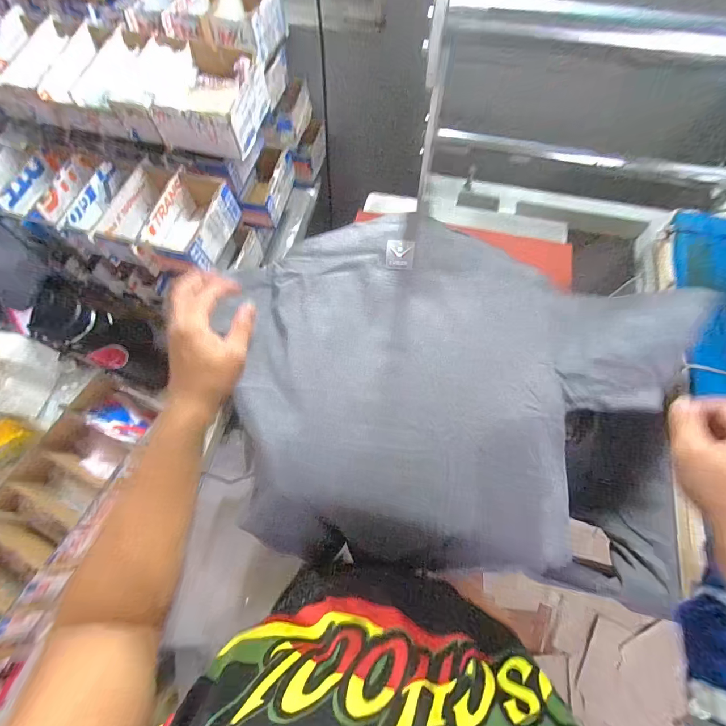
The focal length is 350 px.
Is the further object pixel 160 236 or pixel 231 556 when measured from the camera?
pixel 231 556

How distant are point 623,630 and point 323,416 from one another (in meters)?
1.33

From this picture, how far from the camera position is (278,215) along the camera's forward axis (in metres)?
0.73

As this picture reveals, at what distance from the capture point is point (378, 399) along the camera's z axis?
512mm

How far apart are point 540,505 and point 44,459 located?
815mm

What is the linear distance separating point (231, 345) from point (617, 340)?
1.659ft

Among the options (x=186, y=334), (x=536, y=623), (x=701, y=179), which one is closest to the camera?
(x=186, y=334)

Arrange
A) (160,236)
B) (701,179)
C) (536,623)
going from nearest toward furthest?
(160,236), (701,179), (536,623)

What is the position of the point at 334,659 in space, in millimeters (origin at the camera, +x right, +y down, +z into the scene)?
(-19, 202, 236)

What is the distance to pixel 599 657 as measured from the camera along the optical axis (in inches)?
44.28

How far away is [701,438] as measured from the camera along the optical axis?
0.30 meters

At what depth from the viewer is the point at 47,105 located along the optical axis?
0.59 meters

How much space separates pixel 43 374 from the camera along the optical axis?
683 mm

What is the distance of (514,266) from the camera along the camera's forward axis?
0.53 metres

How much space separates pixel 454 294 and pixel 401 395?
0.17 metres

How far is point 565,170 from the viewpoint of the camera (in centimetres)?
79.7

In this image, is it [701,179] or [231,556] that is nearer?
[701,179]

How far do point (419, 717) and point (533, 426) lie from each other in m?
0.36

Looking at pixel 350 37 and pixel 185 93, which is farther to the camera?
pixel 350 37

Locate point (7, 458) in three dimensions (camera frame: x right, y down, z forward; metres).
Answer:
(-0.659, 0.177, 0.642)

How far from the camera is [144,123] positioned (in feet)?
1.88

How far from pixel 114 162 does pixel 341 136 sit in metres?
0.51

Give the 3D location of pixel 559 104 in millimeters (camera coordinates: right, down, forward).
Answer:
(446, -587, 786)
